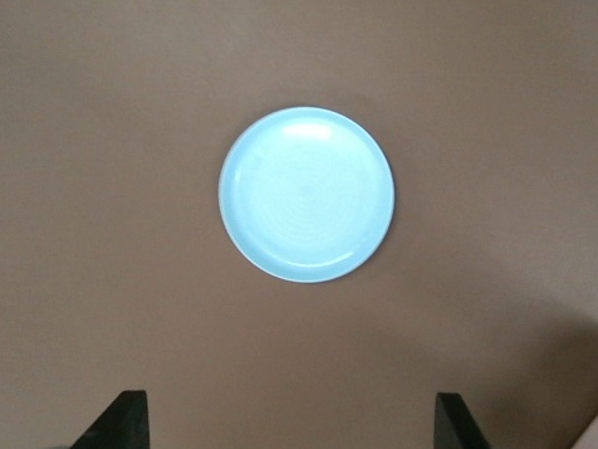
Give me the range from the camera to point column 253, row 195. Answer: Depth: 0.543 m.
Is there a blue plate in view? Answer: yes
